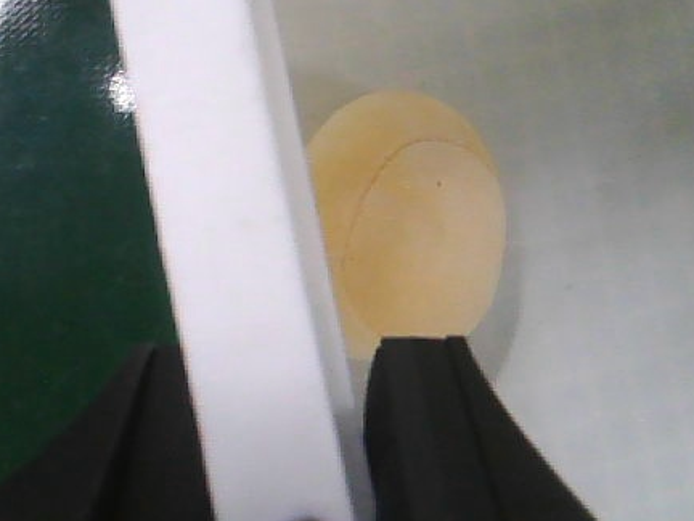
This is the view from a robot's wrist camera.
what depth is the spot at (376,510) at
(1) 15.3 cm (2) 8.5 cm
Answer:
2
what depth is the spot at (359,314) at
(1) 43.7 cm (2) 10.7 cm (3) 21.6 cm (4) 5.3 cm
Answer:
3
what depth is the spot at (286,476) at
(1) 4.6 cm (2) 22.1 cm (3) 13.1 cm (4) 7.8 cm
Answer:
4
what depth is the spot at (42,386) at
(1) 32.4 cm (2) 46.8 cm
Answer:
1
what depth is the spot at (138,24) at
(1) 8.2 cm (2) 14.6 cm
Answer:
1
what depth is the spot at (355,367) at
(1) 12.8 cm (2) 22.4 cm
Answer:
2
